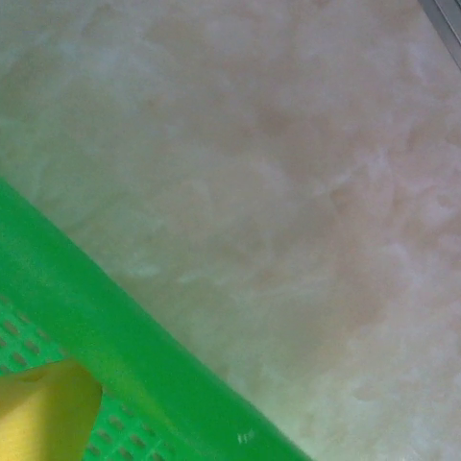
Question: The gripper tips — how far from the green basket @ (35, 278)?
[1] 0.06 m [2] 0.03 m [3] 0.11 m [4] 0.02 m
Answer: [1] 0.06 m

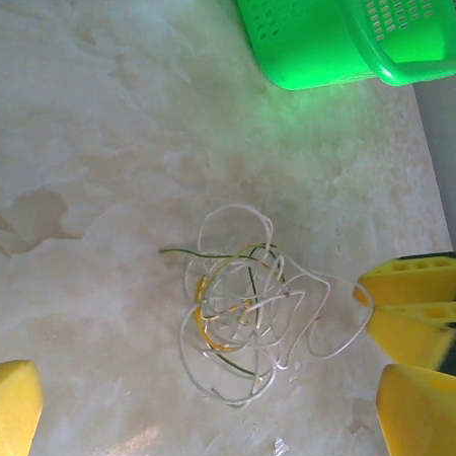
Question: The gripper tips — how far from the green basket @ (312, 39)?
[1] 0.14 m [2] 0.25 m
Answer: [2] 0.25 m

